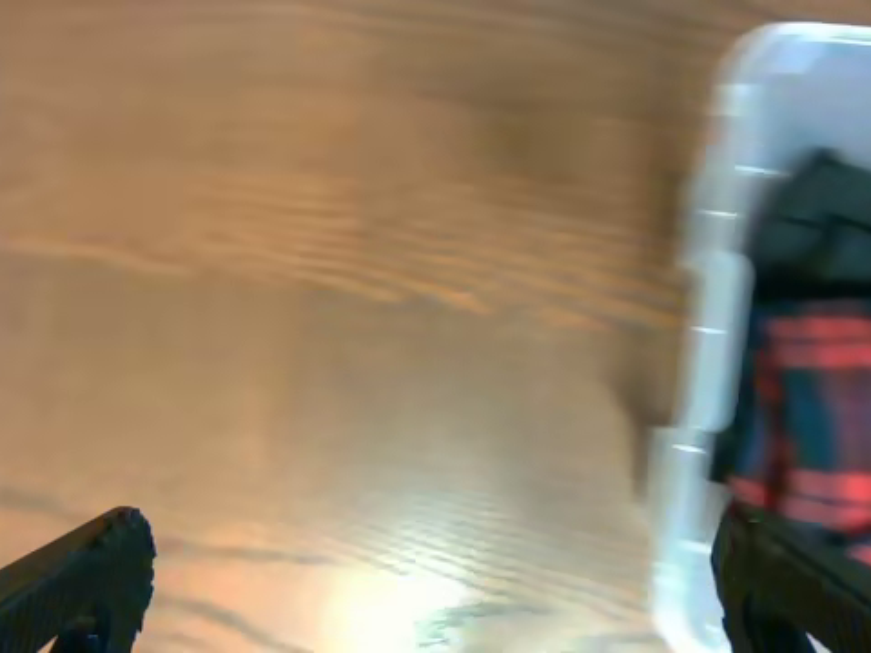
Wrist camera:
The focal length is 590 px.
Query: Does the plaid at 870,399 appear on the left or right relative to the tool tip?
Result: Right
Query: Advance the TCP 80 mm along its approach direction: would it remain short of the plaid at 870,399? Return a boolean.
Result: True
